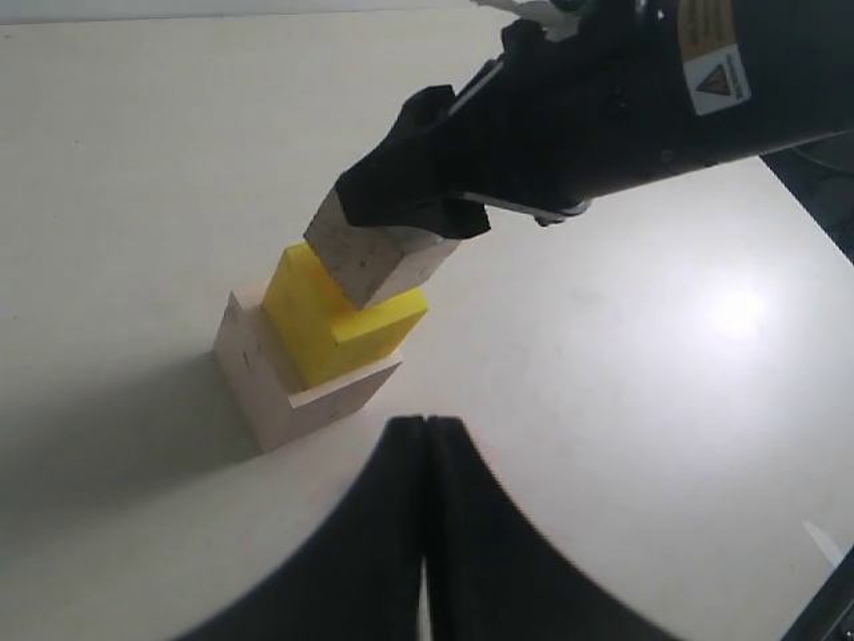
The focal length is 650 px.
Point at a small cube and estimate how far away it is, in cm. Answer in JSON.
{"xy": [334, 339], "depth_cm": 33.0}
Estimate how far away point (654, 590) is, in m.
0.48
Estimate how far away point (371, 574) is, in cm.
6.9
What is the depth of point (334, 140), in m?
0.60
